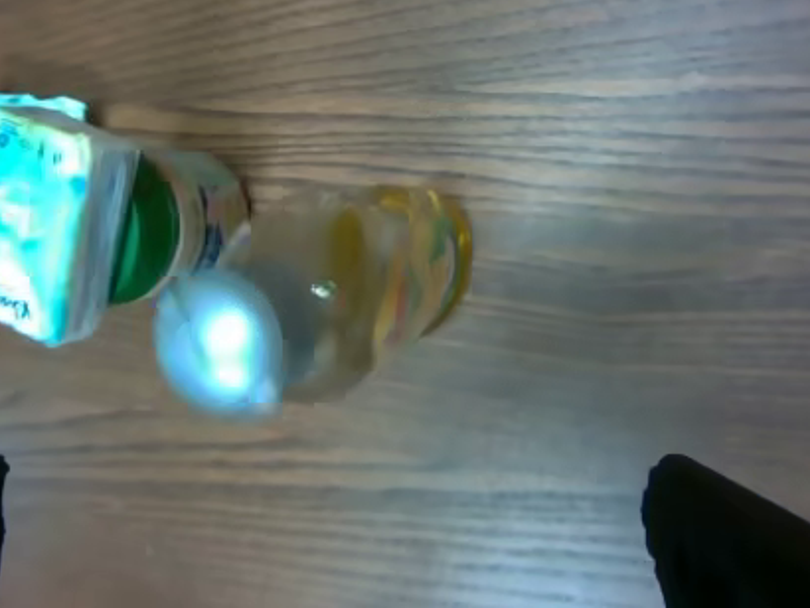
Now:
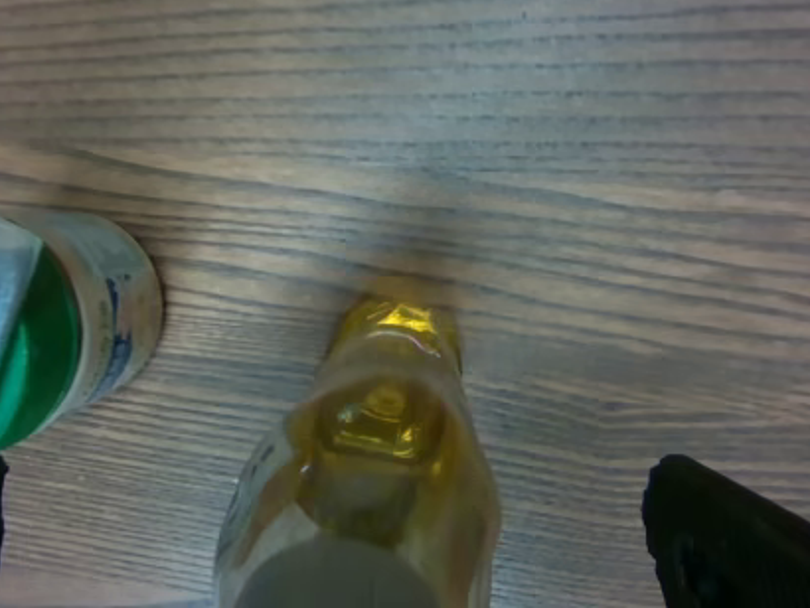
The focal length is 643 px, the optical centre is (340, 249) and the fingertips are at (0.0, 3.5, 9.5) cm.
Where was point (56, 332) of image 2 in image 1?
[159, 217]
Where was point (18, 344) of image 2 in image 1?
[133, 219]
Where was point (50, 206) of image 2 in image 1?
[169, 148]
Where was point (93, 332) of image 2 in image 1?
[188, 220]
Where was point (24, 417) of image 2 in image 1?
[143, 273]
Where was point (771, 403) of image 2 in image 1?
[747, 258]
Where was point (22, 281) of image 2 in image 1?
[130, 173]
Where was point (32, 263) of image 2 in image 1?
[135, 162]
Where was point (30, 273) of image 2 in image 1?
[135, 169]
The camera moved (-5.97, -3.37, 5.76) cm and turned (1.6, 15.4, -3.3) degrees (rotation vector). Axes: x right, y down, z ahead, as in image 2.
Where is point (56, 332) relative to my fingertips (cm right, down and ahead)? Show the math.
Match in image 1: (159, 217)
Lens distortion: small
Without the rotation = (159, 217) rotated by (-1.6, -15.4, 3.3) degrees = (-46, 215)
Parallax in y = 215 - 332 = -117 px
Pixels from centre = 215 - 249 = -34 px
Depth = (focal length * move down - pixels from centre * move ahead) / parallax = (643 * (-3.37) - (-34) * 5.76) / (-117) = (-2166.91 - (-195.84)) / (-117) = -1971.07 / (-117) = 16.8 cm
Right of the camera = (x - centre x) * depth / focal length = (56 - 340) * 16.8 / 643 = -7.4 cm
Down from the camera = (y - centre y) * depth / focal length = (332 - 249) * 16.8 / 643 = 2.2 cm
Offset = (right, down, depth) - fingertips = (-7.4, 2.2, 16.8) - (0.0, 3.5, 9.5) = (-7.4, -1.3, 7.3) cm
If I closed now, would that point be between the fingertips? no
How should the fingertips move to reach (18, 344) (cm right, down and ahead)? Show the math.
Match in image 1: (133, 219)
Lens distortion: small
Without the rotation = (133, 219) rotated by (-1.6, -15.4, 3.3) degrees = (-79, 215)
Parallax in y = 215 - 344 = -129 px
Pixels from centre = 215 - 249 = -34 px
Depth = (focal length * move down - pixels from centre * move ahead) / parallax = (643 * (-3.37) - (-34) * 5.76) / (-129) = (-2166.91 - (-195.84)) / (-129) = -1971.07 / (-129) = 15.3 cm
Right of the camera = (x - centre x) * depth / focal length = (18 - 340) * 15.3 / 643 = -7.7 cm
Down from the camera = (y - centre y) * depth / focal length = (344 - 249) * 15.3 / 643 = 2.3 cm
Offset = (right, down, depth) - fingertips = (-7.7, 2.3, 15.3) - (0.0, 3.5, 9.5) = (-7.7, -1.2, 5.8) cm
If I closed now, would that point be between the fingertips? no
